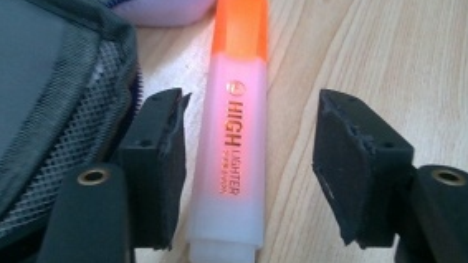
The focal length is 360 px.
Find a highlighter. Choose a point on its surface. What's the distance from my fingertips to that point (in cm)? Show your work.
Where the fingertips would meet: pixel (260, 144), depth ~ 11.2 cm
Highlighter: pixel (227, 202), depth ~ 11.7 cm
Ahead = object depth - fingertip depth = 11.7 - 11.2 = 0.5 cm
Right of the fingertips ~ -1.0 cm
Down from the fingertips ~ 1.9 cm
Straight-line distance = sqrt(ahead**2 + right**2 + down**2) = sqrt(0.5**2 + (-1.0)**2 + 1.9**2) = 2.2 cm
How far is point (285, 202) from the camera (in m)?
0.13
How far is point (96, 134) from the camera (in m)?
0.11
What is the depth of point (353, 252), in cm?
12.8
